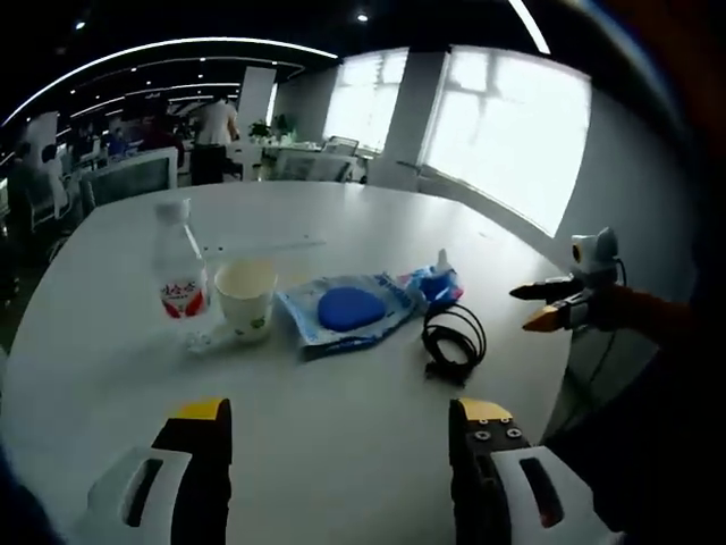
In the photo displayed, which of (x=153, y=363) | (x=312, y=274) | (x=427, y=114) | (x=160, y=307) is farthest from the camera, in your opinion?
(x=427, y=114)

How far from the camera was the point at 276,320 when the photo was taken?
327mm

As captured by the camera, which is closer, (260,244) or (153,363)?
(153,363)

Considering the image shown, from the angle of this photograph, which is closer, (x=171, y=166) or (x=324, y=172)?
(x=171, y=166)

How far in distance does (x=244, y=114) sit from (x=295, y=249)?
494.9cm

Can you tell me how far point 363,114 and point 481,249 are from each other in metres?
3.30

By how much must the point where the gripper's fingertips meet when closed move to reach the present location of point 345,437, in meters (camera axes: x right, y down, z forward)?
(-0.007, 0.107, 0.093)

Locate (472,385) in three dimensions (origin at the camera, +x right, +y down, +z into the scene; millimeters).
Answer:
(167, 137, 290)

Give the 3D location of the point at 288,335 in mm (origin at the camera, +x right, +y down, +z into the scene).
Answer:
(-88, 64, 312)

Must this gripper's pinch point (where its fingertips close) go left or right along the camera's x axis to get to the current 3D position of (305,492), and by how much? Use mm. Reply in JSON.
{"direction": "left", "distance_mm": 43}

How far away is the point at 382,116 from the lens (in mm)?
2640

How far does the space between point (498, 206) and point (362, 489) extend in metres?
2.29

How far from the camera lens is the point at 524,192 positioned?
157.7cm

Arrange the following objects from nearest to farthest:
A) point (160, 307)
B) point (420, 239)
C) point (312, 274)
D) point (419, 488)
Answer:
point (419, 488)
point (160, 307)
point (312, 274)
point (420, 239)

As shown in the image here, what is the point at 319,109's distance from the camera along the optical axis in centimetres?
357.7

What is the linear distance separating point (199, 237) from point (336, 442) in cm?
50.0

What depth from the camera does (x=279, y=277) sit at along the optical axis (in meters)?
0.40

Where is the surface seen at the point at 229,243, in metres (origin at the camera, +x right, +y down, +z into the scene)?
(-0.266, -0.094, 0.460)

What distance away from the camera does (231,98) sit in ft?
10.48

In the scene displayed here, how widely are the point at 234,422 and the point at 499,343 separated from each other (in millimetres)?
420

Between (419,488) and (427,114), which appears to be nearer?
(419,488)

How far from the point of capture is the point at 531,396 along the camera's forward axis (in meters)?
0.28

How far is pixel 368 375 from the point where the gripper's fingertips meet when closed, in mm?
171

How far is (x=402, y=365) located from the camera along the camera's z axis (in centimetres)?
30.3

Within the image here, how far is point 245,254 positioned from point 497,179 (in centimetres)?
223.0

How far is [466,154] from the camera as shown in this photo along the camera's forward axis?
1.93 m

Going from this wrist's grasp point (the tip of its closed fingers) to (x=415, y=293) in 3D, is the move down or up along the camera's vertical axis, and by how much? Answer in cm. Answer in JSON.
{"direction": "up", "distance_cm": 4.0}
